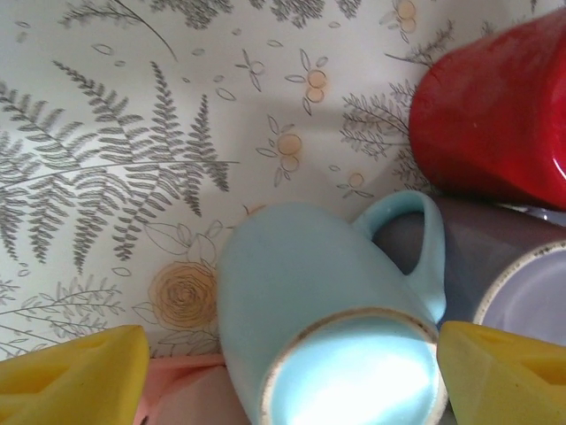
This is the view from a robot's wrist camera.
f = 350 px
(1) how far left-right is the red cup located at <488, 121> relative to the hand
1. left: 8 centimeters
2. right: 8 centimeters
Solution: 2
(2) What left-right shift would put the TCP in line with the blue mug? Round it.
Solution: right: 1 centimeter
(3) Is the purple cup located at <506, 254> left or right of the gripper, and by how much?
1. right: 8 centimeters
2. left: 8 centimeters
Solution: 1
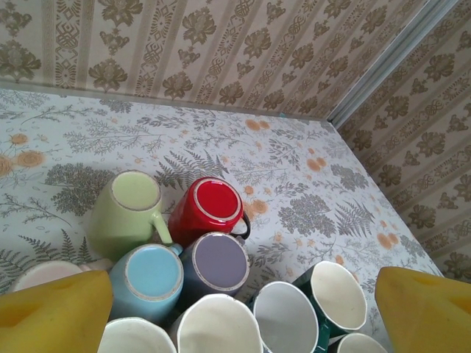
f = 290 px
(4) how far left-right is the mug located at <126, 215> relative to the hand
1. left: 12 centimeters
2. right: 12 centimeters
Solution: 1
